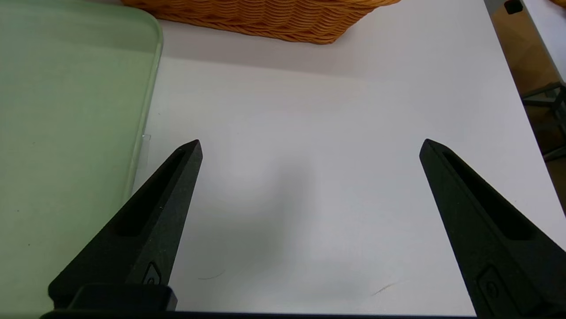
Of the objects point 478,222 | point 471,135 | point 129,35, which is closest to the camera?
point 478,222

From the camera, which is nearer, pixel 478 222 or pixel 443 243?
pixel 478 222

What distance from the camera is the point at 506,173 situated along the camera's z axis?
11.54 inches

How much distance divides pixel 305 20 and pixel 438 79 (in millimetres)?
173

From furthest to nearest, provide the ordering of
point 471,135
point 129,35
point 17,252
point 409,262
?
point 471,135 → point 129,35 → point 409,262 → point 17,252

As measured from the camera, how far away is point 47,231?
0.20 m

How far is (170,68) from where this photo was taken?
0.904ft

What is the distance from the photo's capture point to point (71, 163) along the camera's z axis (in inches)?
8.72

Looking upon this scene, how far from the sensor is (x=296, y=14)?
0.27m

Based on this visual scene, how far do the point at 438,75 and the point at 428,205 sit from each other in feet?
0.55

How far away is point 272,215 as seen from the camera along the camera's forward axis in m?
0.23

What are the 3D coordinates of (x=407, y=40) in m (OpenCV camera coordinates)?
(0.149, -0.150, 0.349)

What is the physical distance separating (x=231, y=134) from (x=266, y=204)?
71mm

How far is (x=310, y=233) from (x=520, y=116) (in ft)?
0.96

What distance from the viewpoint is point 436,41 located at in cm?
35.7

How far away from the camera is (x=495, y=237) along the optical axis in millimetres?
78

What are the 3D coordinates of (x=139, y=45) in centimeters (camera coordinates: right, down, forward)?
(-14.1, -11.4, 27.6)

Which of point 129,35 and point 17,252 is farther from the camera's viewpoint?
point 129,35

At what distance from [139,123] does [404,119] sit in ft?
0.83

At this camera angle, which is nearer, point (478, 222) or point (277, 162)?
point (478, 222)

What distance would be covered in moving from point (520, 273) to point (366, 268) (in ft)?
0.56

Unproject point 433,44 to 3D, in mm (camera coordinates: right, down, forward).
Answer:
(183, -148, 354)

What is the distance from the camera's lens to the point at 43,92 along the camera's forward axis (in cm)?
24.1
